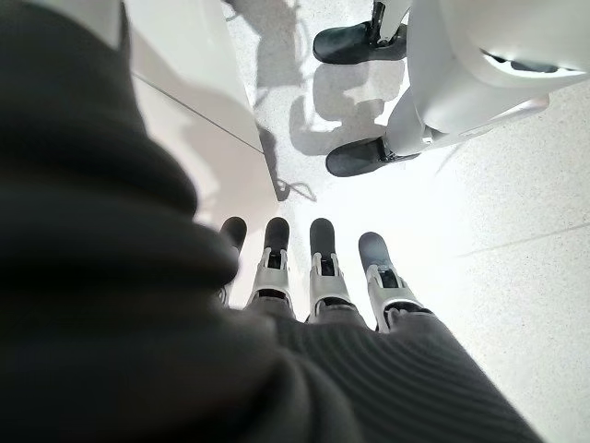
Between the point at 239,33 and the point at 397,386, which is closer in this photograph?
the point at 397,386

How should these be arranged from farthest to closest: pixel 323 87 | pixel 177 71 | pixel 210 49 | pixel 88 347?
pixel 323 87 → pixel 210 49 → pixel 177 71 → pixel 88 347

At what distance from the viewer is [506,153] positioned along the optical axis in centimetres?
50.3

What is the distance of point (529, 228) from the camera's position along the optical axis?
1.651 feet

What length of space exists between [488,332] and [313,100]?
21.94 inches

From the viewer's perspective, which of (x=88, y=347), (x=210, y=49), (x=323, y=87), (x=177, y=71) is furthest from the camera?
(x=323, y=87)

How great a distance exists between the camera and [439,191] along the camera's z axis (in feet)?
1.722

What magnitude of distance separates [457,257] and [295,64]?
0.495m

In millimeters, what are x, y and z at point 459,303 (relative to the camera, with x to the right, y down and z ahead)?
(357, 149, 521)

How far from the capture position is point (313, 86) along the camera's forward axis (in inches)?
21.99

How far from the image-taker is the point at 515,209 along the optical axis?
1.657ft

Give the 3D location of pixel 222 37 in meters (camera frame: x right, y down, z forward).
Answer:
(-0.082, -0.320, 0.471)

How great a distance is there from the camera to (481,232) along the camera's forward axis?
0.515 m

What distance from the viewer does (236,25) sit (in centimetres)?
57.7

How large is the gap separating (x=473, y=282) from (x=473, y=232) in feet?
0.313

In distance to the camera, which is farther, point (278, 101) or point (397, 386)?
point (278, 101)

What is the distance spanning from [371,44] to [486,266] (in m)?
0.462

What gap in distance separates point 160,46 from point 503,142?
0.585m

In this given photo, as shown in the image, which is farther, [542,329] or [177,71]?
[542,329]

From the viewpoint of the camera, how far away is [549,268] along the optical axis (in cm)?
49.9

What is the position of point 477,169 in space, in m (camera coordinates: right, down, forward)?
(0.385, -0.103, 0.511)

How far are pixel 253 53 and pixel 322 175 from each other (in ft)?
0.961

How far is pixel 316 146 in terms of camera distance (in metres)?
0.562
